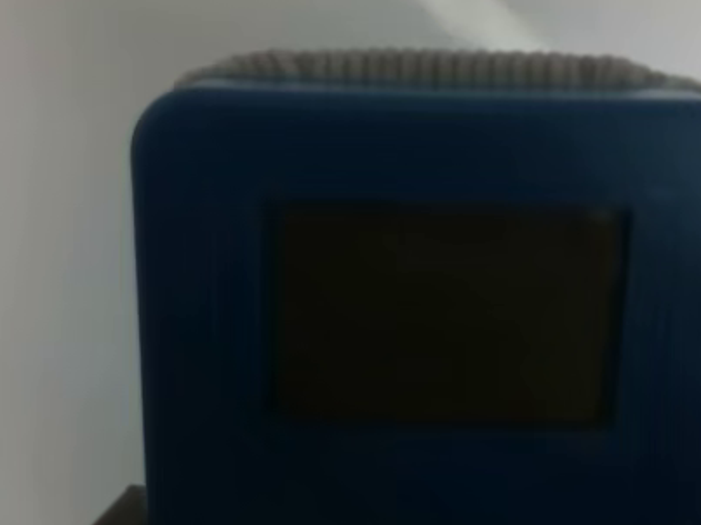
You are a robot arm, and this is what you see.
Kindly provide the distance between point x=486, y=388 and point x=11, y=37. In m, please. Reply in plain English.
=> distance from point x=486, y=388 to point x=11, y=37 is roughly 0.186 m
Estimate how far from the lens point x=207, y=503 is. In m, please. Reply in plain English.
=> The depth of point x=207, y=503 is 0.106 m.
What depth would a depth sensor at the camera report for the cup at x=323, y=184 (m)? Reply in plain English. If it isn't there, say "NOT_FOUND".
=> NOT_FOUND
